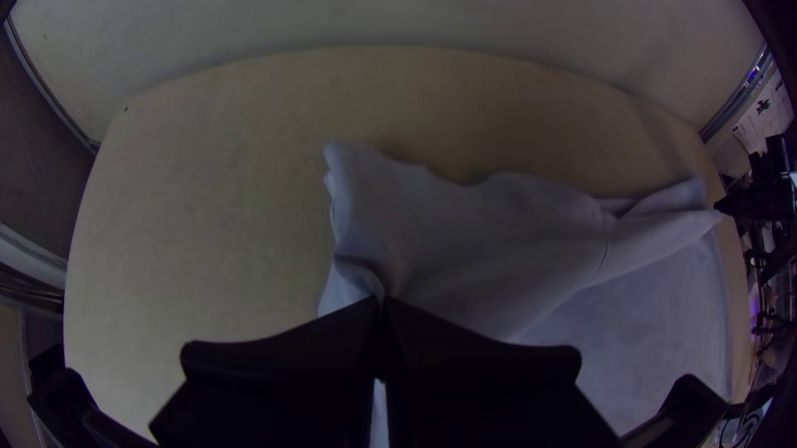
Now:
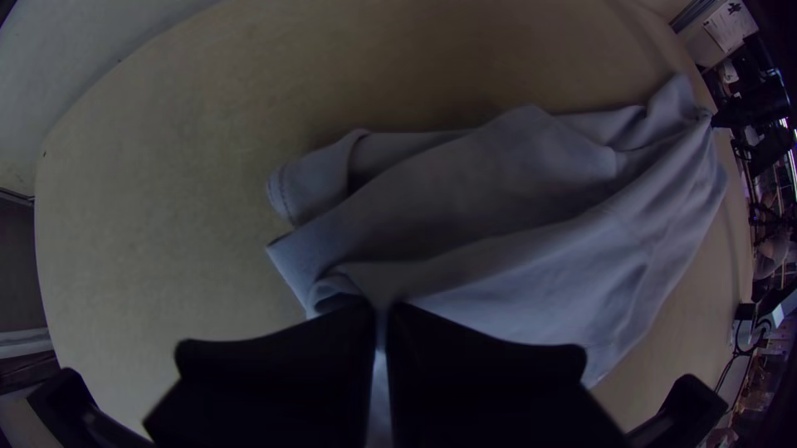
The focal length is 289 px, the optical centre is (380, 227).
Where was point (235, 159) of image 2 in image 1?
[303, 175]
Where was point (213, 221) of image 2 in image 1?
[272, 213]
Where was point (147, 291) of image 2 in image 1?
[193, 248]
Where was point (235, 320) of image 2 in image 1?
[262, 291]
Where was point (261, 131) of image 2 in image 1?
[329, 161]
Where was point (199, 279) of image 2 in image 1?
[245, 252]
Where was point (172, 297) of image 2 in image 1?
[214, 259]
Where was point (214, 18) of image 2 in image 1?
[309, 62]
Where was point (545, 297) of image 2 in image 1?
[519, 337]
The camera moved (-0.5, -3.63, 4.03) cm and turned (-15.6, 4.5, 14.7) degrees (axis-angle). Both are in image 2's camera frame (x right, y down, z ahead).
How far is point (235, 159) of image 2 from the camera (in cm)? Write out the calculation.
Match in image 1: (303, 175)
Lens distortion: too large to triangulate
Depth by eye ≈ 14.9 cm
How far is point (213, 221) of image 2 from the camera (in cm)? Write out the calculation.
Match in image 1: (272, 213)
Lens distortion: too large to triangulate
Depth by eye ≈ 14.3 cm
